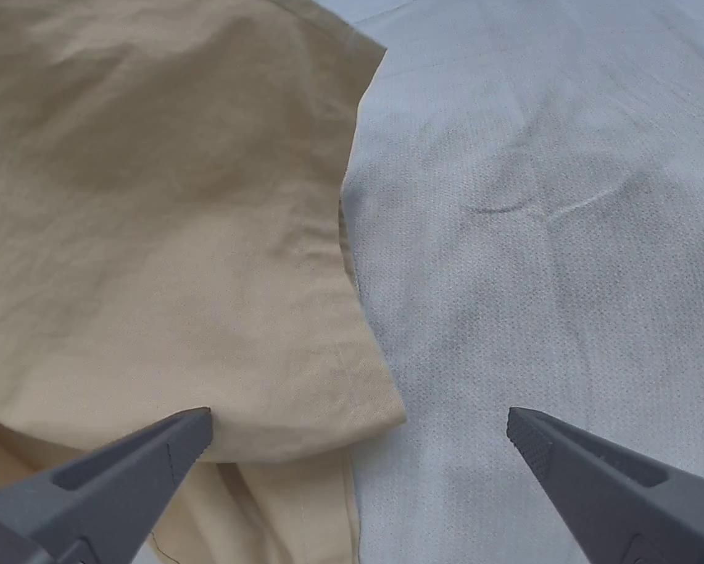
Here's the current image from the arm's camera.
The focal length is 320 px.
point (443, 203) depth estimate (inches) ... 6.5
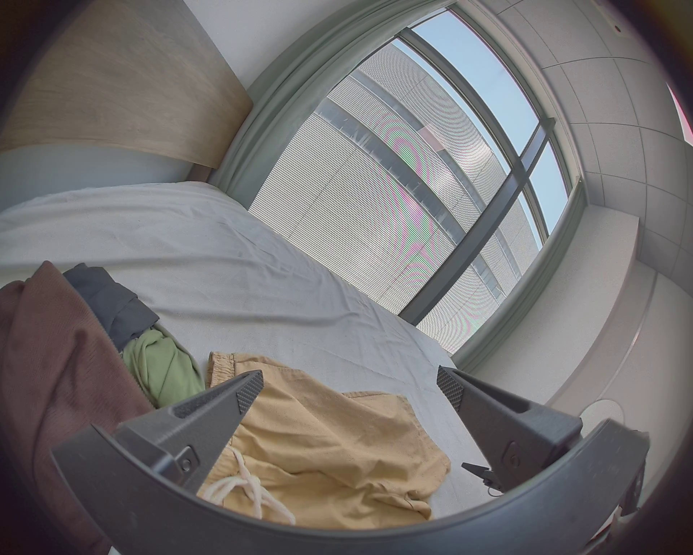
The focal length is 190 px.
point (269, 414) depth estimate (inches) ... 6.7
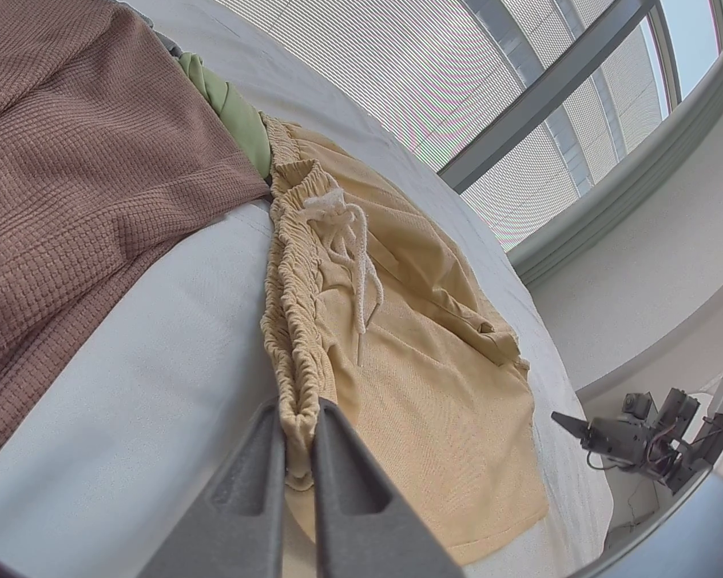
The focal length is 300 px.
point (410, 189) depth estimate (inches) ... 24.9
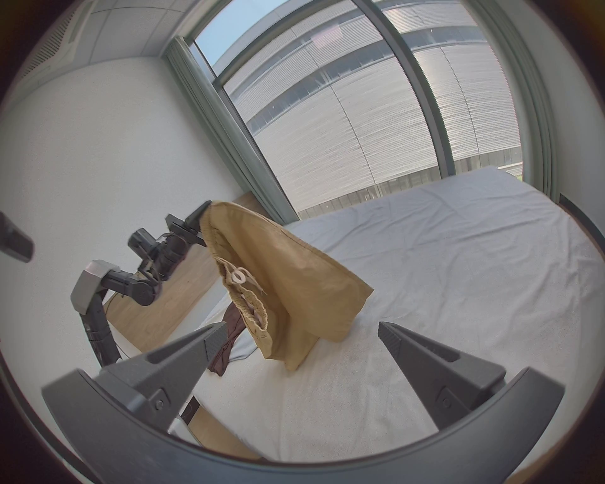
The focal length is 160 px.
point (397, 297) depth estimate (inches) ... 17.6
